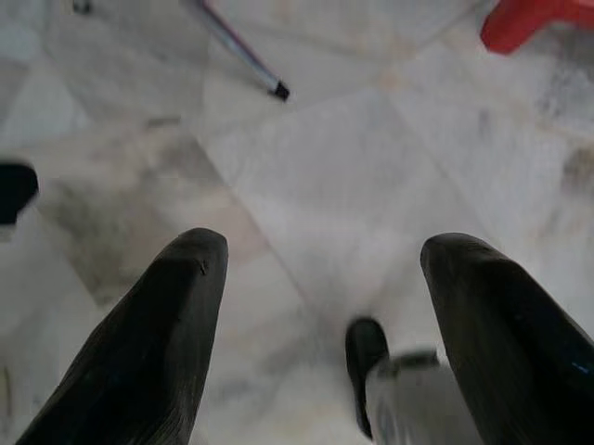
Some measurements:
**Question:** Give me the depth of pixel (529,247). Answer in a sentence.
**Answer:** Along the camera's viewing axis, pixel (529,247) is 645 mm out.

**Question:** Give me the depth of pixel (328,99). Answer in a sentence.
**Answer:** Along the camera's viewing axis, pixel (328,99) is 675 mm out.

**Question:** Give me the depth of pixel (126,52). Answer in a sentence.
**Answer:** Along the camera's viewing axis, pixel (126,52) is 695 mm out.

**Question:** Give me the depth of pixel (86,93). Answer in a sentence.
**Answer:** Along the camera's viewing axis, pixel (86,93) is 694 mm out.

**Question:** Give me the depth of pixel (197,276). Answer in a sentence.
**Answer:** Along the camera's viewing axis, pixel (197,276) is 72 mm out.

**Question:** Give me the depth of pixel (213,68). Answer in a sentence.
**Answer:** Along the camera's viewing axis, pixel (213,68) is 681 mm out.

